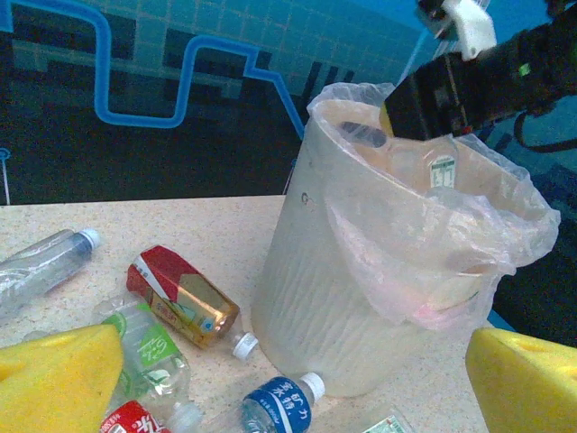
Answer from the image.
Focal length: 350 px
Let me know the depth of point (155, 365).
[a] 0.342 metres [b] 0.194 metres
a
Let me know the depth of point (411, 321).
[a] 0.312 metres [b] 0.509 metres [c] 1.355 metres [d] 0.831 metres
a
Let me know the depth of point (292, 265).
[a] 0.711 metres [b] 0.356 metres
b
